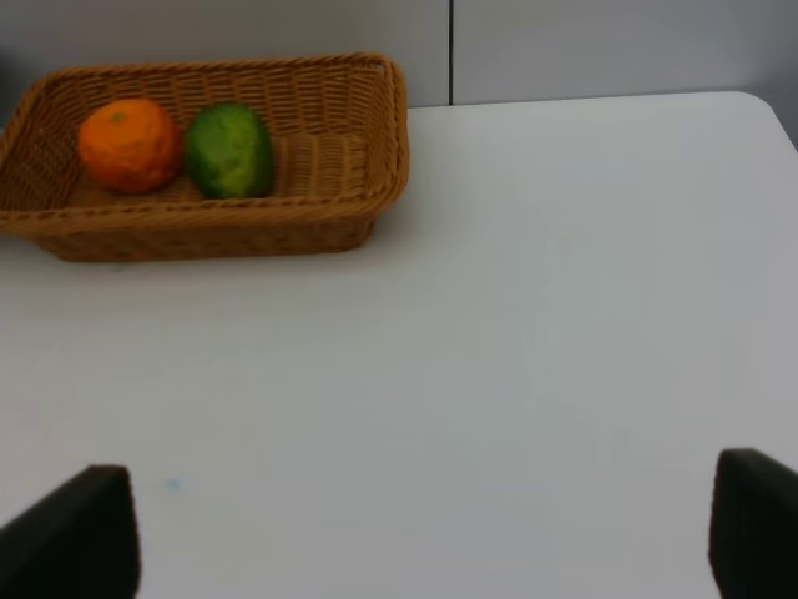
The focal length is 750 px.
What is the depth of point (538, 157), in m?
0.60
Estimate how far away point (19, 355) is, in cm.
48.7
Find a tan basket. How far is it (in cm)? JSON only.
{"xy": [333, 111], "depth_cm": 61.2}
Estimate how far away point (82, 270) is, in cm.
53.9
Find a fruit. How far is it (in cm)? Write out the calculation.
Position in the image: (129, 140)
Edges: (130, 99), (130, 192)
Size in pixels = 192 - 99 = 93 px
Real size ≈ 6.8 cm
Depth = focal length · real size / size in pixels = 750 · 6.8 / 93 = 54.8 cm
